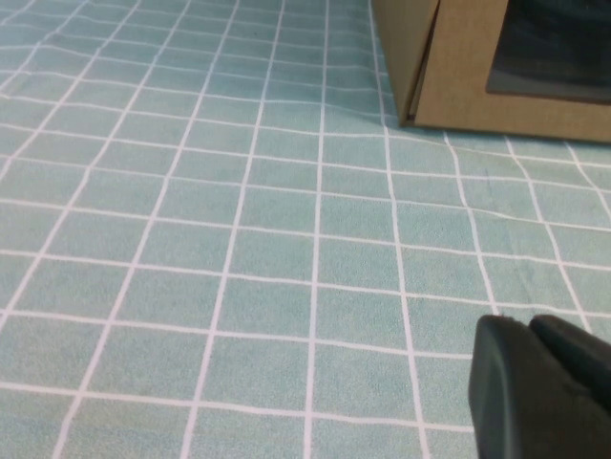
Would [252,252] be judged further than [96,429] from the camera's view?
Yes

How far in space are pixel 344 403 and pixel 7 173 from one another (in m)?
0.239

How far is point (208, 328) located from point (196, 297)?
0.020m

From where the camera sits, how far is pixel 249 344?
0.845ft

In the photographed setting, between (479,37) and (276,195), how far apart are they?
163 mm

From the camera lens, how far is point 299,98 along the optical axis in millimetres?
435

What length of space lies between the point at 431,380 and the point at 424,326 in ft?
0.099

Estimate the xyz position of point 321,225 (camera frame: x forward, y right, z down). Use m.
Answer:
(0.325, 0.008, -0.006)

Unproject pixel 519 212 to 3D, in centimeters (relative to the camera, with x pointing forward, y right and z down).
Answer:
(34.6, 12.6, -1.3)

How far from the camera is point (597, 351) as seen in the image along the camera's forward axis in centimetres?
10.0

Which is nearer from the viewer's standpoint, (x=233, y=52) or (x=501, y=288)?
(x=501, y=288)

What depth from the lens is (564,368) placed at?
0.095 m

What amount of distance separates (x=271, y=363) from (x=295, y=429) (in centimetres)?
3.2

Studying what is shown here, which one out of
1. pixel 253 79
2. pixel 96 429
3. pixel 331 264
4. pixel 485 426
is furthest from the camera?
pixel 253 79

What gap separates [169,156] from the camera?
0.365m

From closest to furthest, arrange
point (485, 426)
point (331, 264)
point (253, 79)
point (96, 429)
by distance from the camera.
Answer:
point (485, 426) < point (96, 429) < point (331, 264) < point (253, 79)

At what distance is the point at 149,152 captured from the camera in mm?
366

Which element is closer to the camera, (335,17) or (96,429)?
(96,429)

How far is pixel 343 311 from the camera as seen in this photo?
277mm

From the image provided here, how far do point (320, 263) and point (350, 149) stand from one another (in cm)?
11.3

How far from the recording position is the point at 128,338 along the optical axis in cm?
25.5

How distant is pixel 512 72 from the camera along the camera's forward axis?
0.391 metres

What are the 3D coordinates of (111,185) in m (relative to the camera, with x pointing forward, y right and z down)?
(0.338, -0.114, -0.029)
